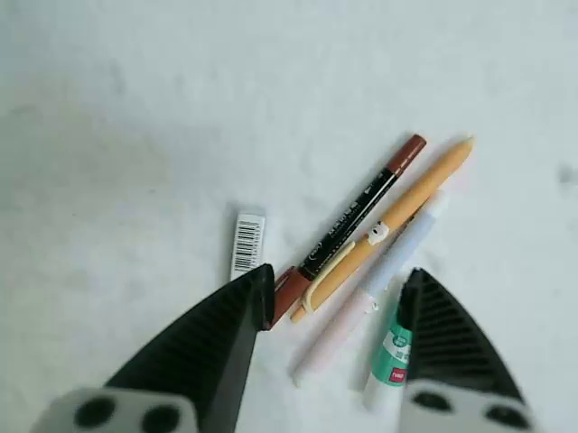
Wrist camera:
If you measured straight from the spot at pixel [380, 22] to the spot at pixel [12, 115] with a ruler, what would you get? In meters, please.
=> ~0.214 m.
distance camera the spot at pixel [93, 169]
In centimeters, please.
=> ~23.6 cm.
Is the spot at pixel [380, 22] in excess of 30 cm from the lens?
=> No.
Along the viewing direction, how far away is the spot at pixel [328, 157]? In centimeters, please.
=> ~23.6 cm.
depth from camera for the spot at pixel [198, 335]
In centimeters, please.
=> ~10.1 cm.
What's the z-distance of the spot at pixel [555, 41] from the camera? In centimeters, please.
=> ~22.9 cm.
